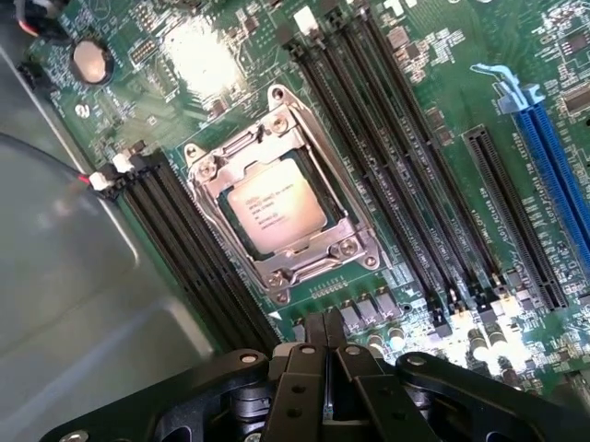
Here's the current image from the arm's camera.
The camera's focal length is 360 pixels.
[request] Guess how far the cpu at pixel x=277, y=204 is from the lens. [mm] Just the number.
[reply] 183
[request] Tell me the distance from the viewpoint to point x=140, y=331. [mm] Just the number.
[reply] 200
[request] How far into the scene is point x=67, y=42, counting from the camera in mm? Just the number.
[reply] 191
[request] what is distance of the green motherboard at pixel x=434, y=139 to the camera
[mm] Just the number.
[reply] 159
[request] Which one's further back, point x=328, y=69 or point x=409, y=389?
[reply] point x=328, y=69
